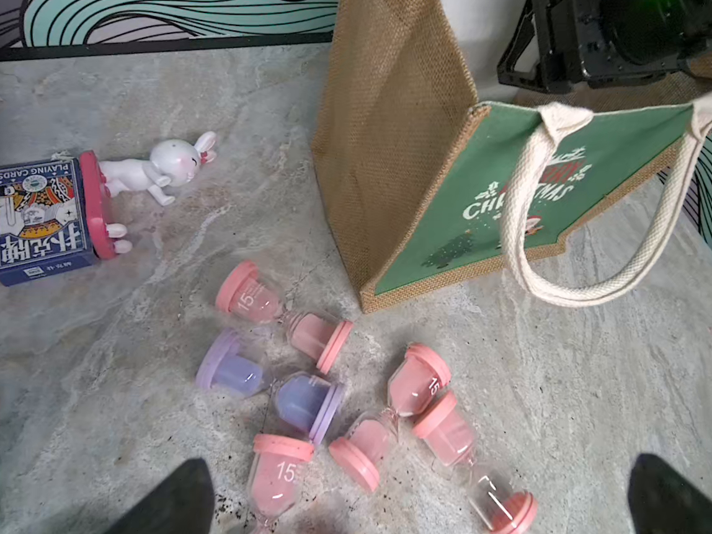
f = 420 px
**Question:** distance from camera to the white rabbit figurine at [167, 169], in inches? Leave out the unit.
**Answer:** 14.0

**Question:** For alignment with the white rabbit figurine at [167, 169], is a rightward move of the end effector required?
**Answer:** No

**Question:** How far would my fingertips travel in a straight line to get to the blue playing-card box at [39, 214], in inches? Leave out the unit.
**Answer:** 14.8

